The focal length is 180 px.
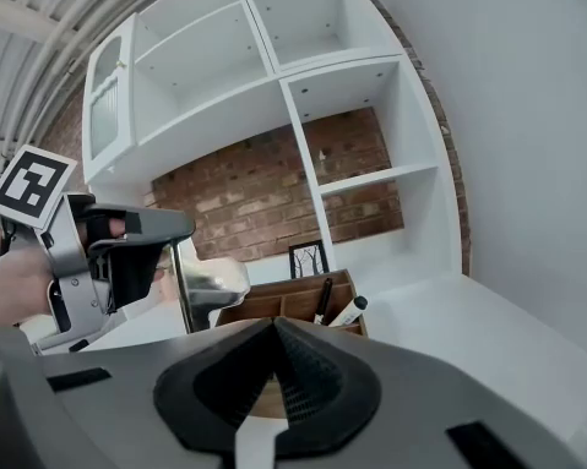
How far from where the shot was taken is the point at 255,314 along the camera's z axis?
26.4 centimetres

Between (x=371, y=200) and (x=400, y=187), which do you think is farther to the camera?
(x=371, y=200)

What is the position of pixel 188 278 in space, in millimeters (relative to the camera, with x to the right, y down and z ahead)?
(-115, 50, 182)

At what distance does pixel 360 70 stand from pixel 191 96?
2.058 ft

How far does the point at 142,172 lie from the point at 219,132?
343mm

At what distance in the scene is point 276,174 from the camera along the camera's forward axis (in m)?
0.657

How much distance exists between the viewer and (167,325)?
0.436 meters

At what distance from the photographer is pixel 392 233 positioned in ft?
1.875

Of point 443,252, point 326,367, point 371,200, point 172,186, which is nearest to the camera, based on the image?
point 326,367

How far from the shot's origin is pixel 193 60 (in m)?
0.432

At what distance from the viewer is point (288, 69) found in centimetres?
31.2

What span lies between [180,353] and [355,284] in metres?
0.454

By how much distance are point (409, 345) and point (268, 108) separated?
1.921 ft

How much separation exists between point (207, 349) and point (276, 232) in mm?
632

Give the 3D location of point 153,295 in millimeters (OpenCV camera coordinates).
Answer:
(-554, 255, 607)

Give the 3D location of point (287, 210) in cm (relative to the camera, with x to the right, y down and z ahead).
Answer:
(-2.2, -9.0, 67.6)

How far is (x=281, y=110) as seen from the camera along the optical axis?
0.458m

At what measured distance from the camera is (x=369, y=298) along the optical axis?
0.383 m

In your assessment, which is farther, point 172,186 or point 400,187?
point 172,186

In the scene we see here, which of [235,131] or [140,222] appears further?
[235,131]

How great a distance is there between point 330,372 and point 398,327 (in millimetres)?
287

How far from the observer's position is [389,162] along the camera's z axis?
61.2cm

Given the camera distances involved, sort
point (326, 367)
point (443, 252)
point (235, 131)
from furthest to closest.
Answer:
point (235, 131)
point (443, 252)
point (326, 367)
